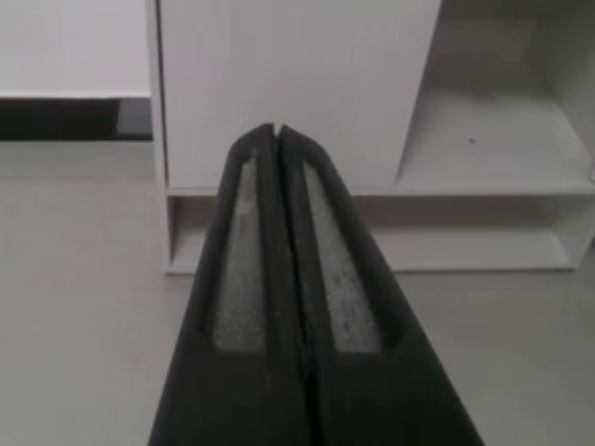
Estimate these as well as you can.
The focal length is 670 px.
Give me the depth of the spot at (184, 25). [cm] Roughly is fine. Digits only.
51
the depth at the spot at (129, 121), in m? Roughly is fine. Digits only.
0.88
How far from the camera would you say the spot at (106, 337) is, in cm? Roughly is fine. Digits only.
69
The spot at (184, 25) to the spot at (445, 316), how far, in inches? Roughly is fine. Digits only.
17
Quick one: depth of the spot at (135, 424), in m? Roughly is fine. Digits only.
0.63
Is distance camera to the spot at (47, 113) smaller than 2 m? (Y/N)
Y
